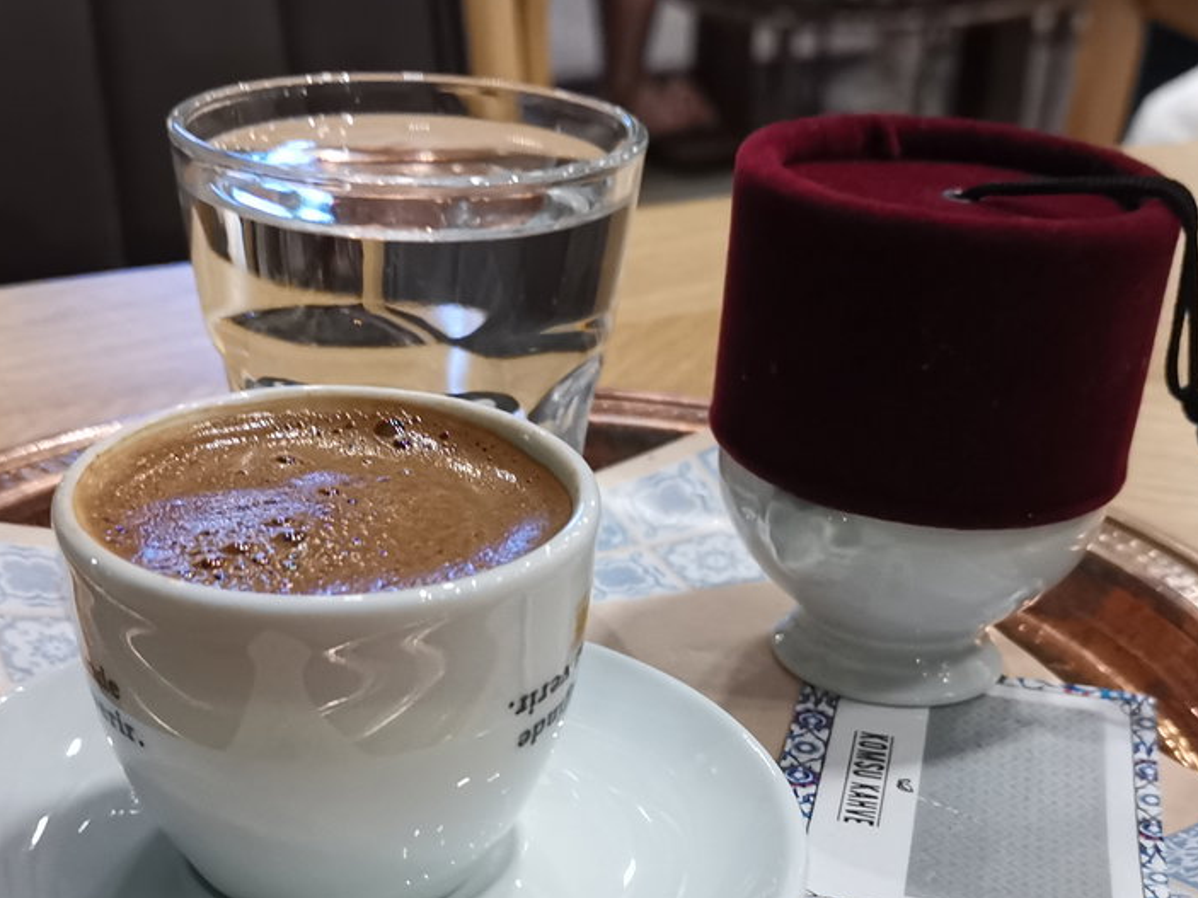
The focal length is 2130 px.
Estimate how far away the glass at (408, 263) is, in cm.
37.3
